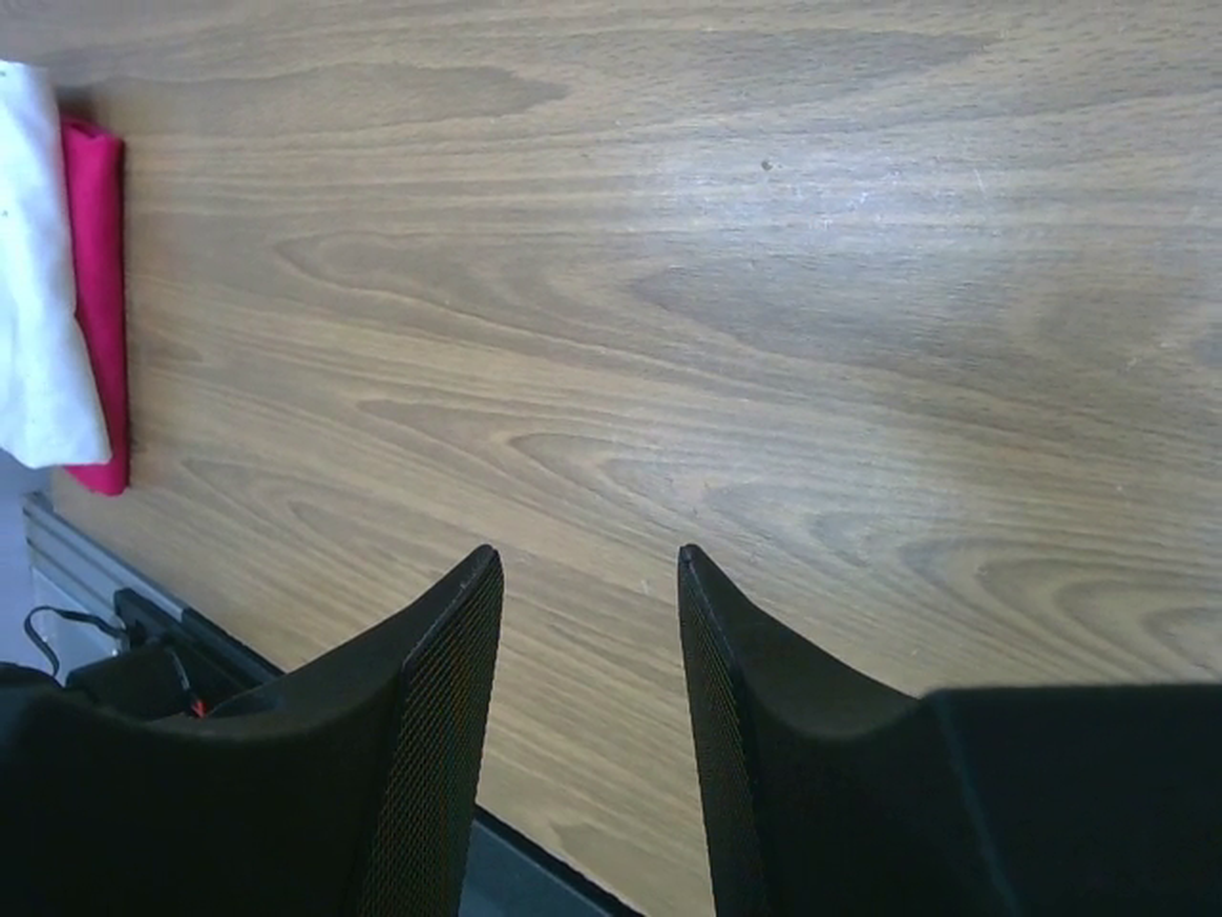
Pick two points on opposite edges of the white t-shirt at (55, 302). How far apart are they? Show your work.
Real size ≈ 21.5 cm
Edges: (55, 107), (55, 463)
Size in pixels = 463 - 107 = 356 px
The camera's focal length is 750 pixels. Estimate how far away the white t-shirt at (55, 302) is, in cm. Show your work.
Depth = focal length × real size / size in pixels = 750 × 21.5 / 356 = 45.3 cm
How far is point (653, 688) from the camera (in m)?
0.283
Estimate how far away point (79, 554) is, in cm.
62.1
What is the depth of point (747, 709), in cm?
7.2
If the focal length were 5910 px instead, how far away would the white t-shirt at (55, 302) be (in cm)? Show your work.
Depth = focal length × real size / size in pixels = 5910 × 21.5 / 356 = 356.9 cm
